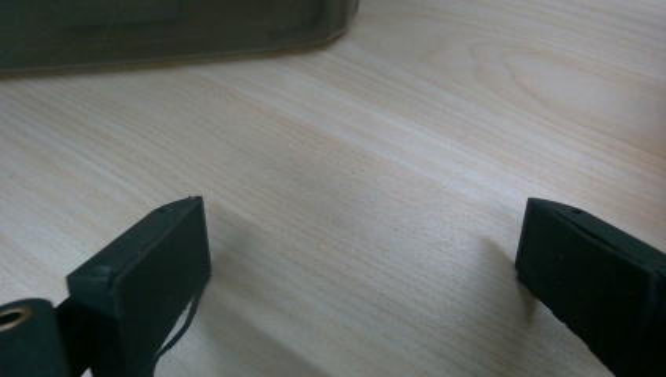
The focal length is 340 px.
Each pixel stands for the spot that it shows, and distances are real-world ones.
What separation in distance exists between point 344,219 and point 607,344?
0.218 feet

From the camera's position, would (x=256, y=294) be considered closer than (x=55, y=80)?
Yes

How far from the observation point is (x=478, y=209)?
107mm

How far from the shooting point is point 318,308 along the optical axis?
9.3 centimetres

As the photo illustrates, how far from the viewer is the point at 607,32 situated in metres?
0.147

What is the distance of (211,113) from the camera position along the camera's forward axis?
0.125 m

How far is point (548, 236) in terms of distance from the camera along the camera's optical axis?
2.99 inches

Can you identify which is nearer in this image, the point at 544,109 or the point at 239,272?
the point at 239,272

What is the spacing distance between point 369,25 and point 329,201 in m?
0.087

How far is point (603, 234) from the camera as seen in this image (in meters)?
0.065

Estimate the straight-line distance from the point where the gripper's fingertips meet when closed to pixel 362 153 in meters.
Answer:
0.019

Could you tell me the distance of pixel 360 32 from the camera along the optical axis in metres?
0.146

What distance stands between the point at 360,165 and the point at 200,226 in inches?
2.22

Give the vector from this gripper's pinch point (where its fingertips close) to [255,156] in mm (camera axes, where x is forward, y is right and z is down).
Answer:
(4, -35, -17)

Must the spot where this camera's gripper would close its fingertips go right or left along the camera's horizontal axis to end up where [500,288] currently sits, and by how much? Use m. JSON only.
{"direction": "right", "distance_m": 0.039}

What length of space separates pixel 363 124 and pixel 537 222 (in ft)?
0.212

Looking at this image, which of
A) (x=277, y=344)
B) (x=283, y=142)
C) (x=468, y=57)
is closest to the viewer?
(x=277, y=344)

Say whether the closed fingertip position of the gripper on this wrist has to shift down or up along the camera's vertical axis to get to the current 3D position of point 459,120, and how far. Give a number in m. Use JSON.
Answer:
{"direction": "up", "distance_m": 0.031}

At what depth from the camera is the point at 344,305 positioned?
93mm

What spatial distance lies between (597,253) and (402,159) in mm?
62

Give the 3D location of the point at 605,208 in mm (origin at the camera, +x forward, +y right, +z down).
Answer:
(108, 87, 6)

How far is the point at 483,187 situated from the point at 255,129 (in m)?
0.080

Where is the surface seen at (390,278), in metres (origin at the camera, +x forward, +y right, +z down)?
(0.097, 0.016, 0.026)

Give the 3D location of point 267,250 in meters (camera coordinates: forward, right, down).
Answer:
(0.101, -0.019, 0.018)

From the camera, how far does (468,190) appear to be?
11.0 cm

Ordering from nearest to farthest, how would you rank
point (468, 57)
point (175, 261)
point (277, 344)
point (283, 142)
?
point (175, 261), point (277, 344), point (283, 142), point (468, 57)

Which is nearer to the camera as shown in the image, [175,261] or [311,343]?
[175,261]
